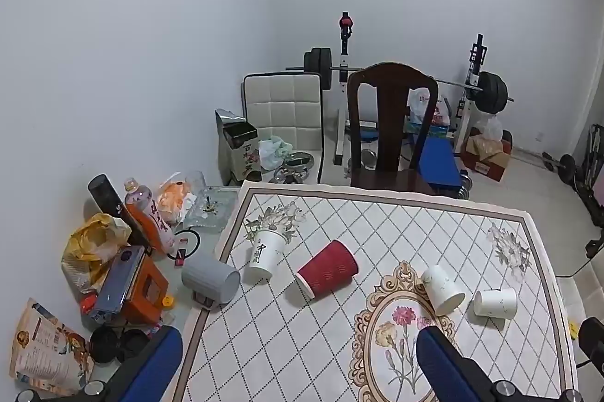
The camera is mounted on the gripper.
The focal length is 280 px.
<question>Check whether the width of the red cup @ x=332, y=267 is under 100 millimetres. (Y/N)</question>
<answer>Y.</answer>
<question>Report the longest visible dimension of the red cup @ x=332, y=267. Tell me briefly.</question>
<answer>Somewhere around 117 millimetres.</answer>
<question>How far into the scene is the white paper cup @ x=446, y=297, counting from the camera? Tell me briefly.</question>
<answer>Roughly 480 millimetres.</answer>
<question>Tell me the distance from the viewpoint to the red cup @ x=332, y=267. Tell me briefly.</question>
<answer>About 542 millimetres from the camera.</answer>
